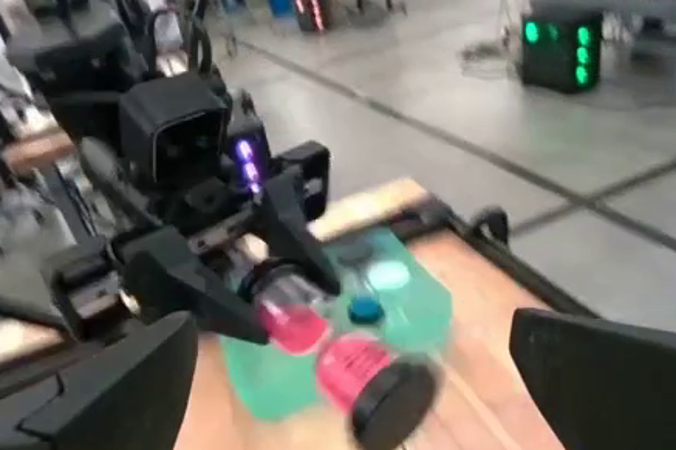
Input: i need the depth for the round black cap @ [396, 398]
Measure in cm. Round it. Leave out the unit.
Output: 20
